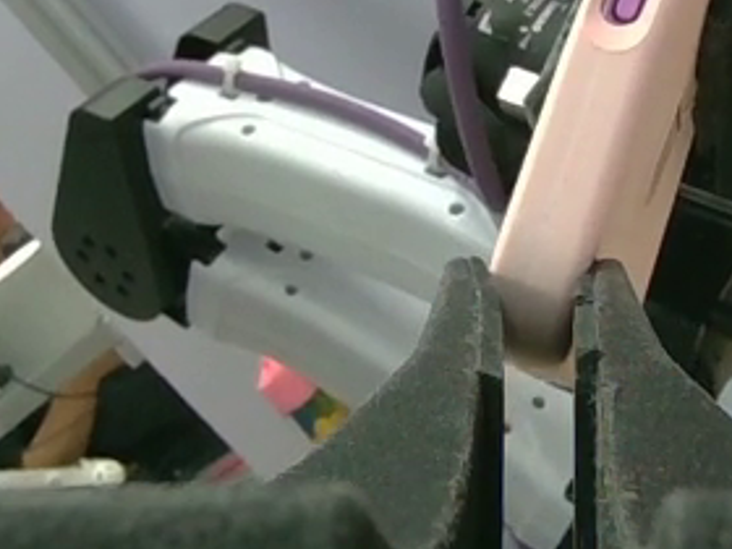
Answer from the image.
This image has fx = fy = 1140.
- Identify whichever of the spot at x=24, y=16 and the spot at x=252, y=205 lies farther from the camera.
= spot at x=24, y=16
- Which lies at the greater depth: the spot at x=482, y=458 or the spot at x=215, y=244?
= spot at x=215, y=244
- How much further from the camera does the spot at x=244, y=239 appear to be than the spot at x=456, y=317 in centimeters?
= 37.7
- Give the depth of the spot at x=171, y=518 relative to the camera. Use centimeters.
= 3.7
